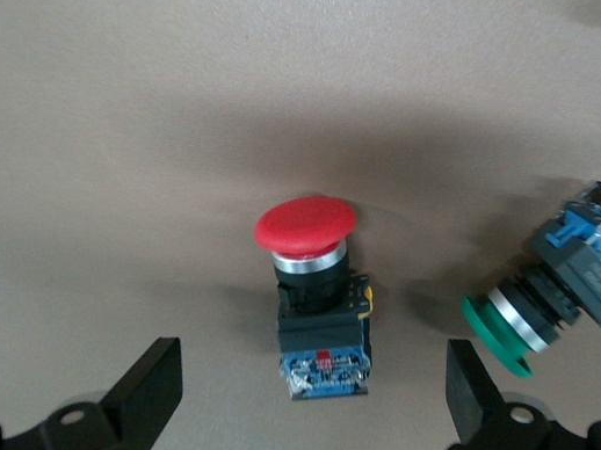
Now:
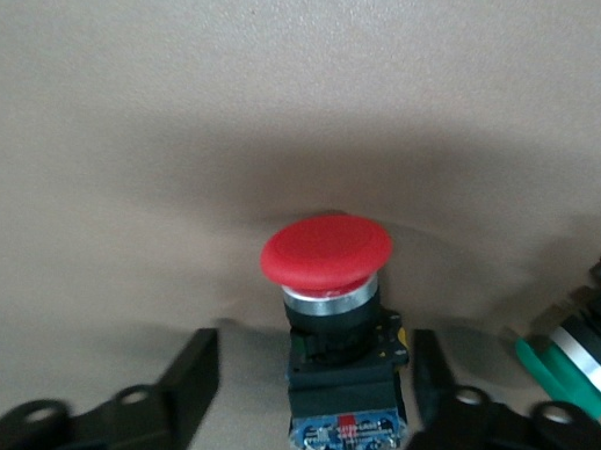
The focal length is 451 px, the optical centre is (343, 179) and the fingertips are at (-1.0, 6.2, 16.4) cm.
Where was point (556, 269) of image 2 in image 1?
[496, 241]
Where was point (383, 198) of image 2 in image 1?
[354, 183]
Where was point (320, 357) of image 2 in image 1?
[300, 306]
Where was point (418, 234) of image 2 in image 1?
[382, 212]
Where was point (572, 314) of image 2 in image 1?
[506, 277]
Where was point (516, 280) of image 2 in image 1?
[463, 249]
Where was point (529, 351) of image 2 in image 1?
[469, 306]
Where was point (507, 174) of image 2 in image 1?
[455, 163]
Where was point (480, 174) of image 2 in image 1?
[434, 163]
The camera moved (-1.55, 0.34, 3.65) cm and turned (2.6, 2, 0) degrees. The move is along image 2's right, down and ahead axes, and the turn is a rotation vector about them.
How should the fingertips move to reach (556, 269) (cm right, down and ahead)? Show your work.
In image 1: (496, 241)
Lens distortion: small
Without the rotation = (496, 241) rotated by (-2.6, -2, 0) degrees = (480, 261)
Disparity in x = 480 - 556 = -76 px
Pixels from centre = 480 - 343 = 137 px
Depth = (focal length * move right - pixels from centre * move ahead) / disparity = (451 * (-1.55) - 137 * 3.65) / (-76) = (-699.05 - 500.05) / (-76) = -1199.1 / (-76) = 15.8 cm
Right of the camera = (x - centre x) * depth / focal length = (556 - 343) * 15.8 / 451 = 7.5 cm
Down from the camera = (y - centre y) * depth / focal length = (269 - 179) * 15.8 / 451 = 3.2 cm
From the fingertips = (right, down, depth) - fingertips = (7.5, 3.2, 15.8) - (-1.0, 6.2, 16.4) = (8.5, -3.0, -0.6) cm
Between the fingers? no
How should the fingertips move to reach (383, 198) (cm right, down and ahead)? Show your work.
In image 1: (354, 183)
Lens distortion: small
Without the rotation = (354, 183) rotated by (-2.6, -2, 0) degrees = (338, 203)
Disparity in x = 338 - 383 = -45 px
Pixels from centre = 338 - 343 = -5 px
Depth = (focal length * move right - pixels from centre * move ahead) / disparity = (451 * (-1.55) - (-5) * 3.65) / (-45) = (-699.05 - (-18.25)) / (-45) = -680.8 / (-45) = 15.1 cm
Right of the camera = (x - centre x) * depth / focal length = (383 - 343) * 15.1 / 451 = 1.3 cm
Down from the camera = (y - centre y) * depth / focal length = (198 - 179) * 15.1 / 451 = 0.6 cm
From the fingertips = (right, down, depth) - fingertips = (1.3, 0.6, 15.1) - (-1.0, 6.2, 16.4) = (2.3, -5.6, -1.3) cm
Between the fingers? no
